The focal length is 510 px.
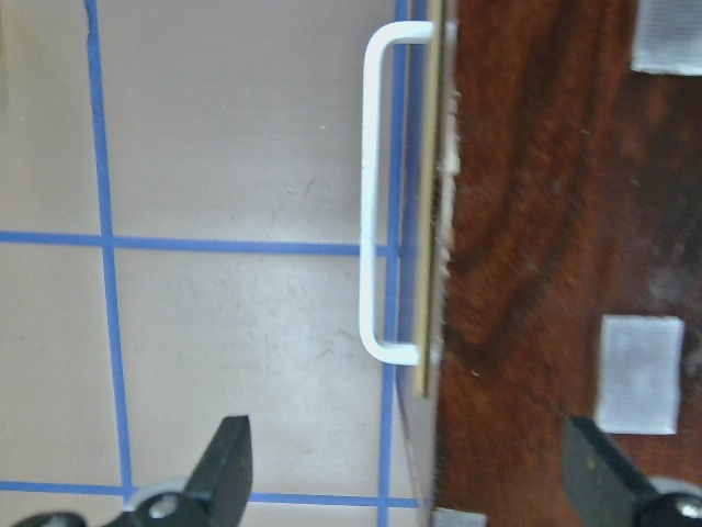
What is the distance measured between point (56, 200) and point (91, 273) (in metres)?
0.07

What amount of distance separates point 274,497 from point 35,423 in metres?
0.23

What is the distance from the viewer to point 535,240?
223mm

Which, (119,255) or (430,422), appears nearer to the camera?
(430,422)

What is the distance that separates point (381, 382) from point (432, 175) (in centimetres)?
26.2

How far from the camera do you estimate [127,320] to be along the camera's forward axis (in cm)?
44.2

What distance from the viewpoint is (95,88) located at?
40.1 centimetres

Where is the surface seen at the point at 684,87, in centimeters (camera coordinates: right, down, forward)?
(13.3, -7.2, 21.0)

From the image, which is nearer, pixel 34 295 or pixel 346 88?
pixel 346 88

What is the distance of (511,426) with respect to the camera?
0.24m

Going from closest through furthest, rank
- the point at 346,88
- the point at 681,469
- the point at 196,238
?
the point at 681,469, the point at 346,88, the point at 196,238

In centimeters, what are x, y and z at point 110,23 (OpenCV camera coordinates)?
(-19.1, -18.2, 39.1)

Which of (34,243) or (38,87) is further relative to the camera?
(34,243)

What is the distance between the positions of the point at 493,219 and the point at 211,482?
0.16 m

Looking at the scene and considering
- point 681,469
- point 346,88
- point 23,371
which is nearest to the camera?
point 681,469

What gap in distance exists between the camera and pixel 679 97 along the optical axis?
0.21 m

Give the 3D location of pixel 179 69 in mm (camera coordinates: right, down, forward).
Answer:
(-140, -149, 398)

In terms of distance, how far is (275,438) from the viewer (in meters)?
0.47

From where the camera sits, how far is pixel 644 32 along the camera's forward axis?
0.20 metres

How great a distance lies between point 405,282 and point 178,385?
228 millimetres

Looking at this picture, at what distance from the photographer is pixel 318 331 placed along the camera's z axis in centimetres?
44.2

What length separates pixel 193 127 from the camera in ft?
1.34
